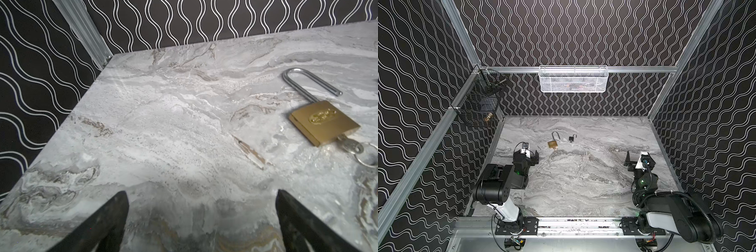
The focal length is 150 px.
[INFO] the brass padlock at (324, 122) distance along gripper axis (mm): 87
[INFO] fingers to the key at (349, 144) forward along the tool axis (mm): 65
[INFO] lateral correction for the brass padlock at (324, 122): right
